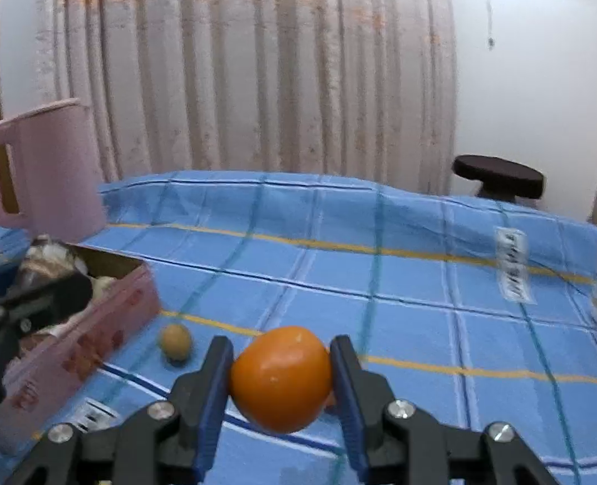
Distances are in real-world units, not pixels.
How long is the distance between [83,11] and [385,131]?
1614mm

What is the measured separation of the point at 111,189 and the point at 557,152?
8.321 feet

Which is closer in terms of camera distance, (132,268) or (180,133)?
(132,268)

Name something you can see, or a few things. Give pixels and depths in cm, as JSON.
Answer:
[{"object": "small brown fruit", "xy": [176, 340], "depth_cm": 22.2}, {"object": "tabletop", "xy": [428, 325], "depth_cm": 25.9}, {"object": "large orange", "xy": [280, 378], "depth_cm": 9.6}]

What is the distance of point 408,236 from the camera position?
360 mm

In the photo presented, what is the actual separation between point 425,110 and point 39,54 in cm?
209.1

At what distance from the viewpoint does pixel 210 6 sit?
40.13 inches

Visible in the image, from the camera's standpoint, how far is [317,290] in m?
0.31

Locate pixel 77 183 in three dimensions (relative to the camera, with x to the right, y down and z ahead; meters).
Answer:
(-0.321, -0.091, 0.417)

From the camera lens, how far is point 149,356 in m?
0.23

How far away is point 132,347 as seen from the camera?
237mm

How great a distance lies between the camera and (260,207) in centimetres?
42.7

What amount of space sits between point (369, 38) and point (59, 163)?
65.24 inches

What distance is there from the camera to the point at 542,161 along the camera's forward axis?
1.91 meters

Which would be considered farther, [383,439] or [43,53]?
[43,53]

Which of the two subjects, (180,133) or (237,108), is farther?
(237,108)

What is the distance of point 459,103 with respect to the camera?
7.215 feet

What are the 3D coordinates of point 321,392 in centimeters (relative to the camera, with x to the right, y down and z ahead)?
(0.8, 4.7, 10.0)
